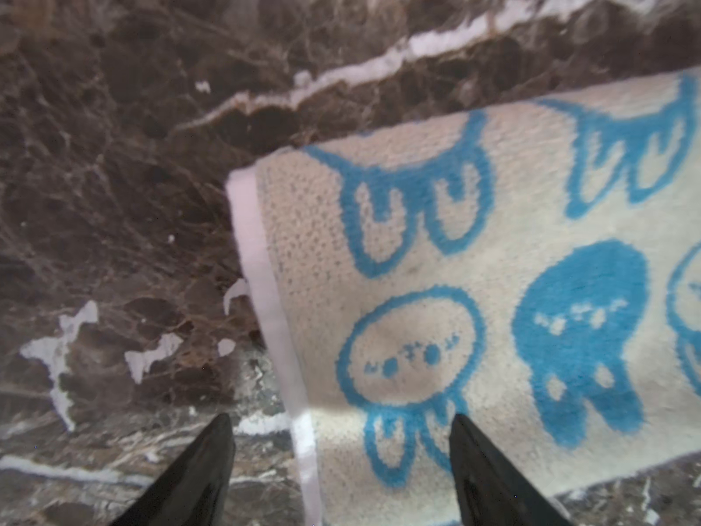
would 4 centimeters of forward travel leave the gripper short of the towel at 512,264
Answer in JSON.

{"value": false}

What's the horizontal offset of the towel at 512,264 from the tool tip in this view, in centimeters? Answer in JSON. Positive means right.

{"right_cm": 5.4}

